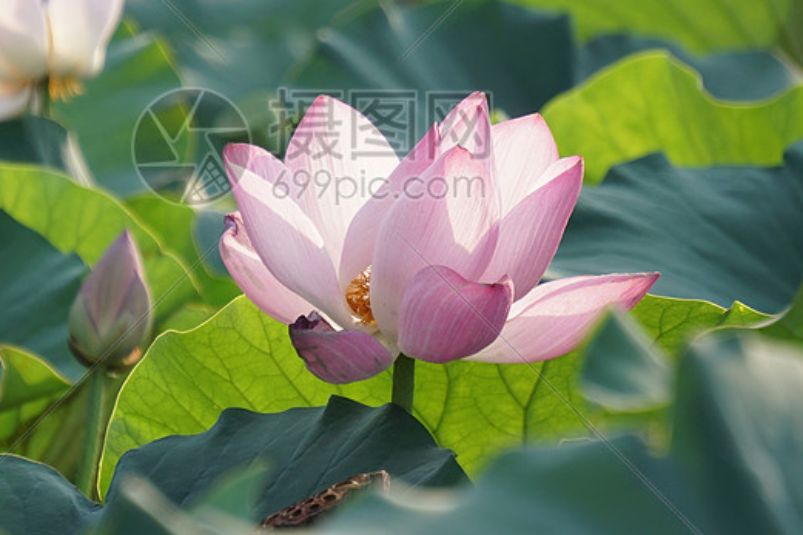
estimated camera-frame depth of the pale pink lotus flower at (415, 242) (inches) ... 36.6
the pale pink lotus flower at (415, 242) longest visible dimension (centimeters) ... 20.1
